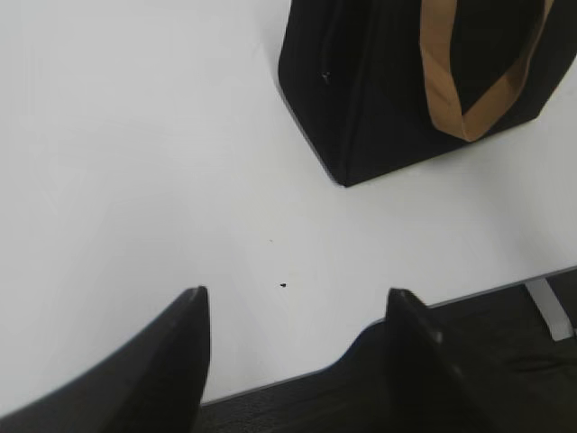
[request] What's the distance between the gripper's fingertips and the tan handle?
[reply] 341 millimeters
